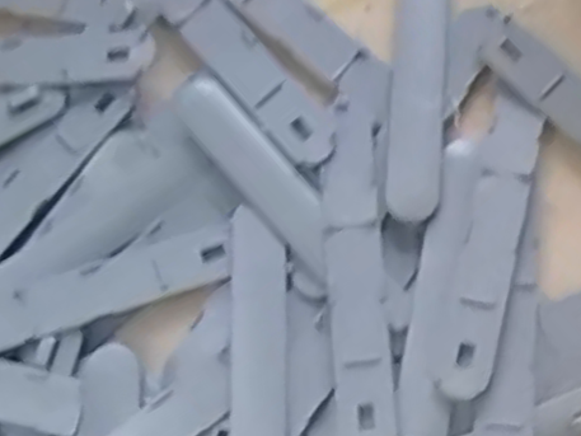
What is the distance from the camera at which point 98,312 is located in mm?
241

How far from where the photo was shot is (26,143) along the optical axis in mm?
253

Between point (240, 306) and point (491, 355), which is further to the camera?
point (240, 306)

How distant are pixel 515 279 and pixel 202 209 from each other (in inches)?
3.48

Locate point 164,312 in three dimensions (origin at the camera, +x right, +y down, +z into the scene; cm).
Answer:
(-3.4, 2.6, 24.7)

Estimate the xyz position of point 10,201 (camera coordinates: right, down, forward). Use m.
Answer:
(-0.077, -0.005, 0.254)

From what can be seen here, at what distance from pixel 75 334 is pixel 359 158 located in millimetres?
89

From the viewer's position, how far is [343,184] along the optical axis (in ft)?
0.774

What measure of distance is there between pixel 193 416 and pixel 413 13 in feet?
0.419

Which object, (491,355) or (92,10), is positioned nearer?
(491,355)

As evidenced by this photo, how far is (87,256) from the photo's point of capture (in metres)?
0.245

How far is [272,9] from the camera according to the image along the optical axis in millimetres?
253

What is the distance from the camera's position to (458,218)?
0.228 metres

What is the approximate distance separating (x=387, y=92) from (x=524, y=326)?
7.5cm

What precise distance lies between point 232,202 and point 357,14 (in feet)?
0.219

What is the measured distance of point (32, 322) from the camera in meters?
0.241

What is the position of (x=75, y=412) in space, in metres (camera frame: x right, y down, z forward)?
(-0.055, 0.051, 0.237)

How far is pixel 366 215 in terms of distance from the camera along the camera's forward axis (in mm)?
233

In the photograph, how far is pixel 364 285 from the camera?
0.231 metres

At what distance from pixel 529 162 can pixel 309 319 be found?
73mm
